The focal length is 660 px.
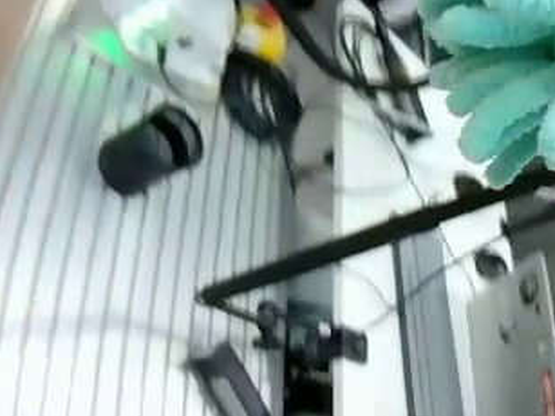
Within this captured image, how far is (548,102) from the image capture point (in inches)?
5.13

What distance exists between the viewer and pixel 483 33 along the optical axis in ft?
0.433

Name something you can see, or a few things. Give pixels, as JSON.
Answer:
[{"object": "striped surface among black cables", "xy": [206, 212]}]

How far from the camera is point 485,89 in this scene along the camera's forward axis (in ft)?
0.460

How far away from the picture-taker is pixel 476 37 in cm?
13.3

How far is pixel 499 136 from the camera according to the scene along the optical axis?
0.136 meters

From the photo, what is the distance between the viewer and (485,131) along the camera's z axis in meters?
0.135
